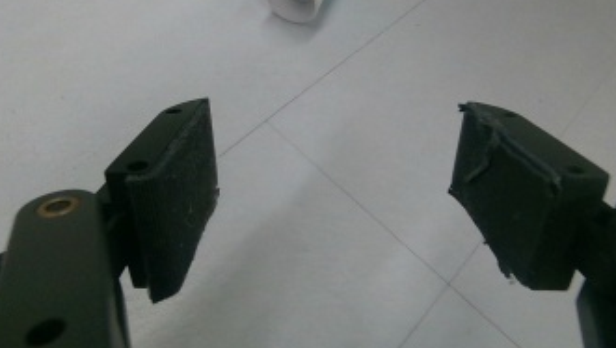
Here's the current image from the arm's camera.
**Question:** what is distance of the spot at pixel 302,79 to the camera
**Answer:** about 7.0 inches

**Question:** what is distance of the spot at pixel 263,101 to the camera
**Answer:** about 6.7 inches

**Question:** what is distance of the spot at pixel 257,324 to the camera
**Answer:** about 5.1 inches

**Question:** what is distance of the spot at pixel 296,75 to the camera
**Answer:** about 7.0 inches

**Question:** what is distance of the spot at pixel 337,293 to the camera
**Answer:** about 5.4 inches

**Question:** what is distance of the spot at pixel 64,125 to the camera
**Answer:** about 6.2 inches

